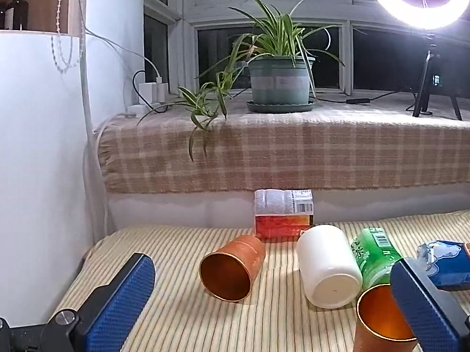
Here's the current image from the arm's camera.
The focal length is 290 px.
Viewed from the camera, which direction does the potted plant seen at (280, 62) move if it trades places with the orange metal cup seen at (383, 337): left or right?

right

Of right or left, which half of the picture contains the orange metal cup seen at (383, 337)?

right

